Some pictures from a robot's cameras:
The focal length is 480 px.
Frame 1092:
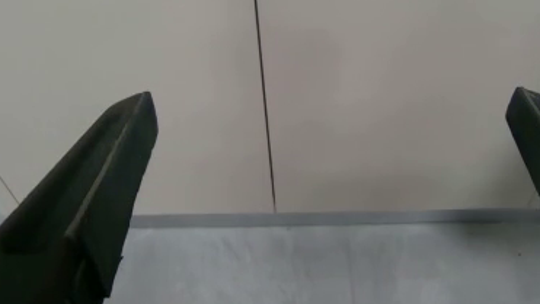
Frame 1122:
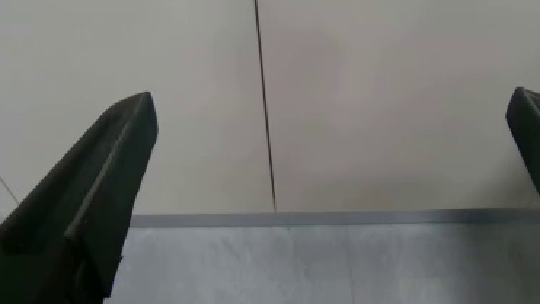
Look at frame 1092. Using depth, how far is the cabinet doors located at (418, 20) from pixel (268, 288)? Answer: ~482 mm
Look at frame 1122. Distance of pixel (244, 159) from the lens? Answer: ~666 mm
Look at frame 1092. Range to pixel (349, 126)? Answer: ~621 mm
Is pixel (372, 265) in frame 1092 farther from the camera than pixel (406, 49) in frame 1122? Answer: yes
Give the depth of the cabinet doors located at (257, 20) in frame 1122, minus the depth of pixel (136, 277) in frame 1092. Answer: -295 mm
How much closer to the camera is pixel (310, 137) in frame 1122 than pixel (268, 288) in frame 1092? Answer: 144 mm
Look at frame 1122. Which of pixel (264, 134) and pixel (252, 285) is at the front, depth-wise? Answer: pixel (264, 134)
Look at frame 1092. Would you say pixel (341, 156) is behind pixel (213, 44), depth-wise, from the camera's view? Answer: yes
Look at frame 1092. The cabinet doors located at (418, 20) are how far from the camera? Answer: ~505 mm
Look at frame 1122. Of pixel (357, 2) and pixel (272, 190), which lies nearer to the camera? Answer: pixel (357, 2)
